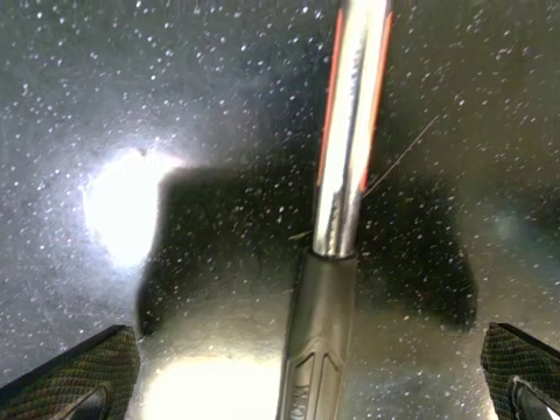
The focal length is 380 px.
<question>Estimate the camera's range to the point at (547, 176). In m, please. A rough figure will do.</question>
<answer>0.09 metres</answer>
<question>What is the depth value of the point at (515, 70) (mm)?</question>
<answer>80 millimetres</answer>
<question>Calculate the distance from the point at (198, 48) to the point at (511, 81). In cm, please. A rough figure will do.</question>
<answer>7 centimetres</answer>
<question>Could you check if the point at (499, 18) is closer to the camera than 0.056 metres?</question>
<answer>nope</answer>
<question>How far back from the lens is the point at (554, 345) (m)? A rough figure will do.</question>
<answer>0.10 metres</answer>
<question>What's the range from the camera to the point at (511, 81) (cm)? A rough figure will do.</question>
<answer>8 centimetres</answer>
